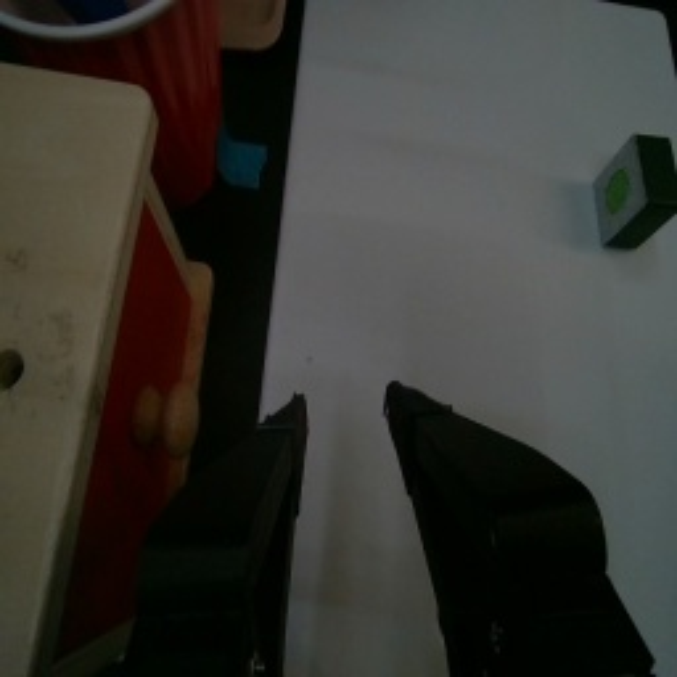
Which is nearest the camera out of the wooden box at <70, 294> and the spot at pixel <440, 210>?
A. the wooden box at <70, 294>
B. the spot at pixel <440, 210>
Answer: A. the wooden box at <70, 294>
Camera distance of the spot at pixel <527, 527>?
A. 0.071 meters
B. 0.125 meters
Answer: A. 0.071 meters
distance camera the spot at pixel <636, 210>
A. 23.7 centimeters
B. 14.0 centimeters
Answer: A. 23.7 centimeters
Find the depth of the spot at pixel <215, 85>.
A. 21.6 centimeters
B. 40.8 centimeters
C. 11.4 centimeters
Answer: A. 21.6 centimeters
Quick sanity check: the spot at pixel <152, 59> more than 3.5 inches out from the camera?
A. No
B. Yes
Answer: B. Yes
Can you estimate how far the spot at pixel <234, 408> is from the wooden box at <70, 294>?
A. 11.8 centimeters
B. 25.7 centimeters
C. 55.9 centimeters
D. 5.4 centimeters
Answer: A. 11.8 centimeters
